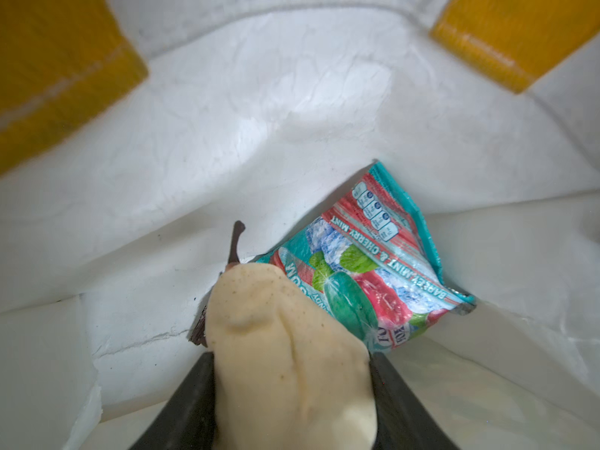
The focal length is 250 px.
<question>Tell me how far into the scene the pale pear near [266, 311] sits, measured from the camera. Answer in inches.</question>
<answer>about 3.3 inches</answer>
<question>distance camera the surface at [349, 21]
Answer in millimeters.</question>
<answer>about 63 millimeters</answer>
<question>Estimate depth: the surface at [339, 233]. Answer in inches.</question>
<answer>about 7.1 inches</answer>
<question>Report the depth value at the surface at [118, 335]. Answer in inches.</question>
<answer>about 7.7 inches</answer>
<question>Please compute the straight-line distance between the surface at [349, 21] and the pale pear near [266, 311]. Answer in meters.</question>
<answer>about 0.080 meters</answer>
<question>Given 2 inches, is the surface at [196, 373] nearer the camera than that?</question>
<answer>no</answer>
